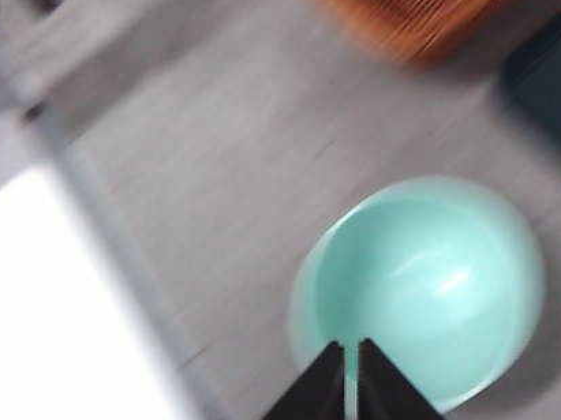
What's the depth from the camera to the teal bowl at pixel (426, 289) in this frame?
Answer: about 14.1 inches
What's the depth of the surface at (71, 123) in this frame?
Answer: about 20.8 inches
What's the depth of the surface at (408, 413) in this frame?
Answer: about 3.5 inches
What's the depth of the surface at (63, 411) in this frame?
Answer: about 16.2 inches
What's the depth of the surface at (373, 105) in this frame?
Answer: about 17.1 inches
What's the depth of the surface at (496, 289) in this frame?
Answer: about 13.0 inches
